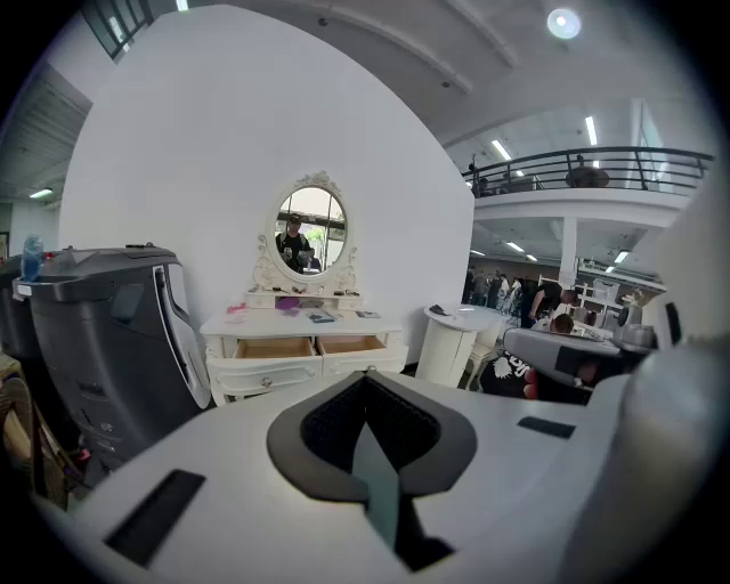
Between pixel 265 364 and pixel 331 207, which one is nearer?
pixel 265 364

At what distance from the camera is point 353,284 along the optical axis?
1214 mm

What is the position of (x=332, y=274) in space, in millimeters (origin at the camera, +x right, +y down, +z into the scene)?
(-213, -108, 1134)

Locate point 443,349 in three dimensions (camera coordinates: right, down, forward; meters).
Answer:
(0.619, 0.467, 1.249)

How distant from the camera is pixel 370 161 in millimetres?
1068

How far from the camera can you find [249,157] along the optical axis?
29.56 inches

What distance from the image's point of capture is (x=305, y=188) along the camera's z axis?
0.95 metres

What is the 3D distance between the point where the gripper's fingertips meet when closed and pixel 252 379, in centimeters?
57.3

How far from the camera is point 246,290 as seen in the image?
36.30 inches

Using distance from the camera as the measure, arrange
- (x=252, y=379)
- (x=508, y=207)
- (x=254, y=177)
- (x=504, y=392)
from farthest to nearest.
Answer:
(x=508, y=207)
(x=504, y=392)
(x=254, y=177)
(x=252, y=379)

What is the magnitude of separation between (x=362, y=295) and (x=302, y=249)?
49.5 cm

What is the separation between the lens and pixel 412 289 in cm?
149.8

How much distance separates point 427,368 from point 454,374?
235 millimetres

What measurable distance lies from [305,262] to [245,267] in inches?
14.26

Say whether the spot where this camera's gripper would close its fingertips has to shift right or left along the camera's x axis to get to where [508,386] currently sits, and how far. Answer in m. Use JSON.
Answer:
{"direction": "right", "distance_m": 1.131}

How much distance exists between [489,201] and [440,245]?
297.2cm

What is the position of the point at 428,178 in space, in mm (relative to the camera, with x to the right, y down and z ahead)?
(572, -1007, 1337)

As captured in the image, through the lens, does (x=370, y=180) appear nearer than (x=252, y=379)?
No

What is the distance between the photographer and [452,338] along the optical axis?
3.932 ft

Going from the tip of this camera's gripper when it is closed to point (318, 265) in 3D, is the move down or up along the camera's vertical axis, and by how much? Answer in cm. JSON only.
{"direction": "up", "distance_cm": 22.0}

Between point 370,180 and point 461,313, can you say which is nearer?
point 370,180

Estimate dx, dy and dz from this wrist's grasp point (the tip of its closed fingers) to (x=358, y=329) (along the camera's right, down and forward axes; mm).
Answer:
(-37, 140, 739)

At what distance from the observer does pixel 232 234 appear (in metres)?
0.82

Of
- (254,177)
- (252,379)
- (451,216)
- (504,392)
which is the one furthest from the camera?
(451,216)

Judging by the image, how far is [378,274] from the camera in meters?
1.30

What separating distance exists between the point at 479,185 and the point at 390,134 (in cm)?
393.5

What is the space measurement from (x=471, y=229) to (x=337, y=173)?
1.65 m
